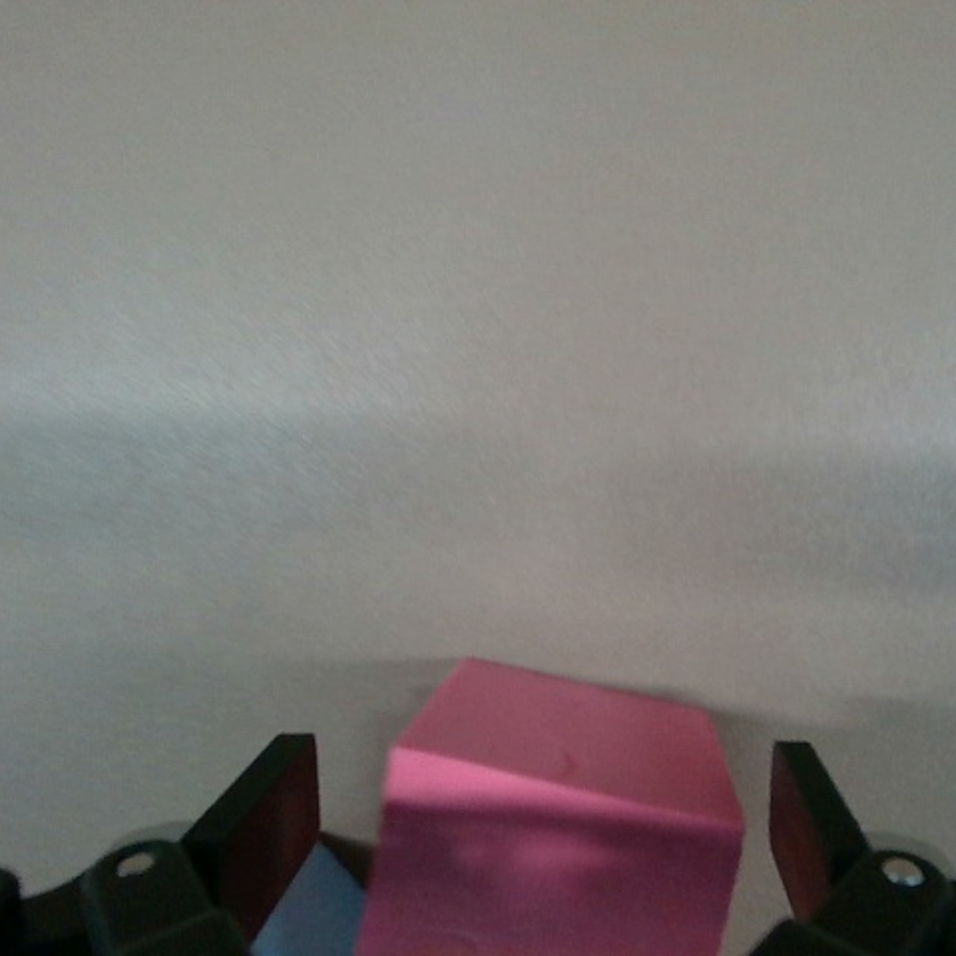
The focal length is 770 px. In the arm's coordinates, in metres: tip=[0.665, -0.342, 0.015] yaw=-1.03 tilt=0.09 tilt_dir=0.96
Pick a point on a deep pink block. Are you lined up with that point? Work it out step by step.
Deep pink block: pixel (562, 815)
Spot straight below the gripper: (545, 778)
Offset right in the image ≈ 0.007 m
Offset up in the image ≈ 0.008 m (measured in the arm's xy plane; from this camera angle, the point appears below the landing spot)
Image right, in the arm's axes = (cos(yaw), sin(yaw)) = (cos(-1.03), sin(-1.03)) = (0.515, -0.857)
Image up, in the arm's axes = (-sin(yaw), cos(yaw)) = (0.857, 0.515)
Move = offset right × image right + offset up × image up = 0.007 × (0.515, -0.857) + 0.008 × (0.857, 0.515) = (0.010, -0.002) m
Target = tip + move = (0.665, -0.342) + (0.010, -0.002) = (0.675, -0.344) m
Length of the move = √(0.010² + (-0.002)²) = 0.010 m
Lined up (within 0.02 m)? 0.010 < 0.02, so yes
